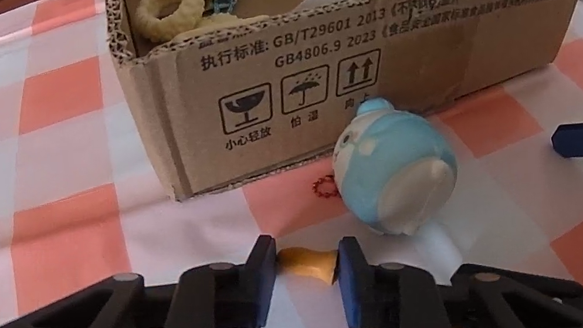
**Question:** Swinging the camera right or left: which one points it more at the toy?
**Answer:** right

**Question:** Suppose the image were accidentally flipped top-to-bottom. On which side of centre would the toy then be, left or right?
**Answer:** right

